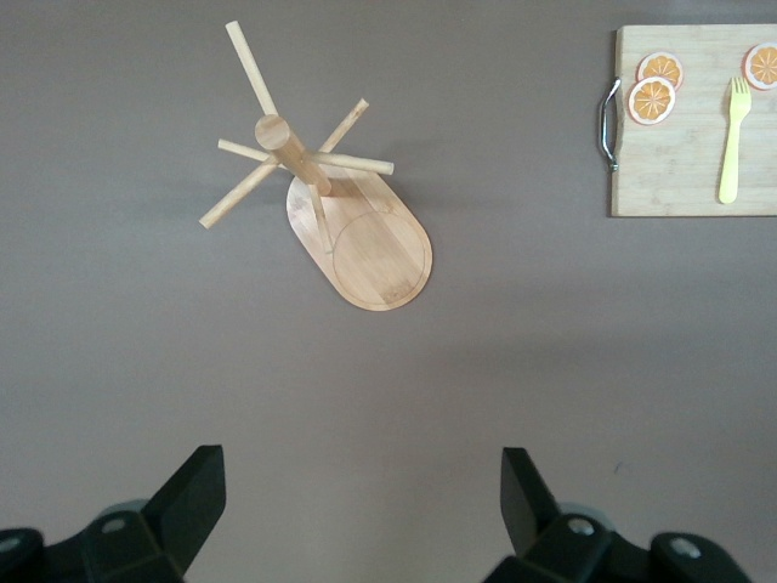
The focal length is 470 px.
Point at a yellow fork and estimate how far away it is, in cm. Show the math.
Pixel: (741, 90)
Opposite edges: (728, 202), (742, 79)
Apparent size = √((742 - 728)² + (202 - 79)²) = 124 px
Physical size ≈ 15.5 cm
Distance from the camera = focal length × physical size / apparent size = 470 × 15.5 / 124 = 58.8 cm
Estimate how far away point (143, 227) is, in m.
0.610
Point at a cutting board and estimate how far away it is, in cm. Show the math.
Pixel: (670, 160)
Opposite edges: (694, 26), (694, 215)
Apparent size = 215 - 26 = 189 px
Physical size ≈ 23.7 cm
Distance from the camera = focal length × physical size / apparent size = 470 × 23.7 / 189 = 58.9 cm
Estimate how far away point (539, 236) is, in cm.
62.7
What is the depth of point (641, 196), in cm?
60.9
